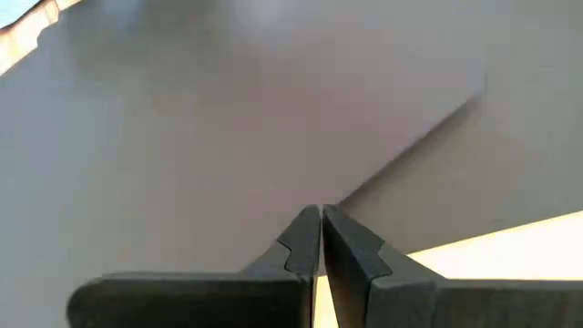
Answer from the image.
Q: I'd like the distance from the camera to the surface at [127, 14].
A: 21.6 cm from the camera.
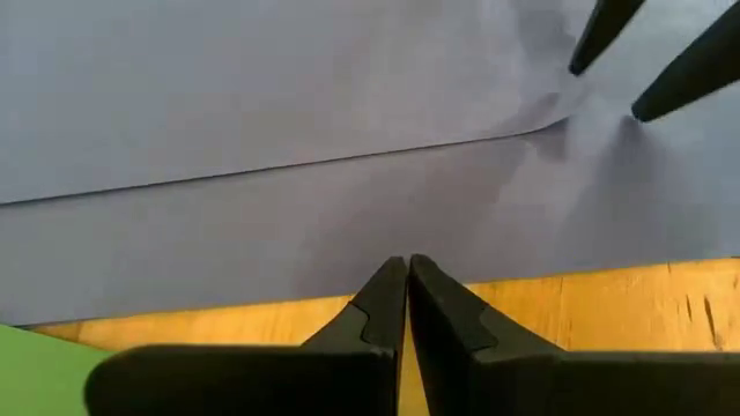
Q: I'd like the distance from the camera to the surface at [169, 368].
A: 3.4 cm from the camera.
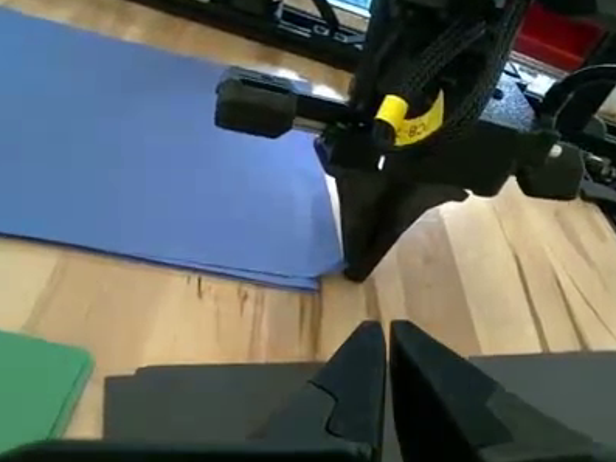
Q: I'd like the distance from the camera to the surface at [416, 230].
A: 35.3 cm from the camera.
